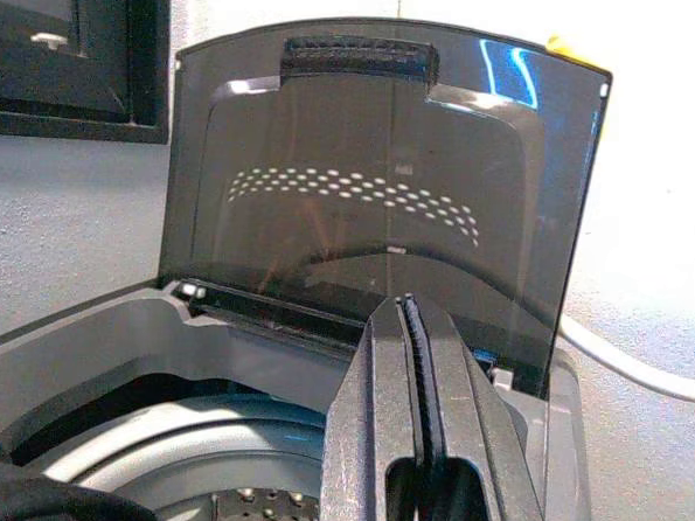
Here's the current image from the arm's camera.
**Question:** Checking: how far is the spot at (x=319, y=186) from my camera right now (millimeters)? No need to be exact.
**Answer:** 460 mm

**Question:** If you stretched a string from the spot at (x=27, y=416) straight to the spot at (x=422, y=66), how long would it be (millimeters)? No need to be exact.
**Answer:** 452 mm

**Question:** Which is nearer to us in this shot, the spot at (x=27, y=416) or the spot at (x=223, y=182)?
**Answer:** the spot at (x=27, y=416)

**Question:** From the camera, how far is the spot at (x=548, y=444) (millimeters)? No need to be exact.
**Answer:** 314 mm

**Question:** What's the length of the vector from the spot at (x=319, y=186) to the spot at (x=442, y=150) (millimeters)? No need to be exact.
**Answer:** 127 mm

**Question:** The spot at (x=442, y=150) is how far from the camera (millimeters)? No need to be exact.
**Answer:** 398 mm

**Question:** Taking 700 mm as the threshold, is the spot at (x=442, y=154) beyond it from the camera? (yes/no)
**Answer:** no

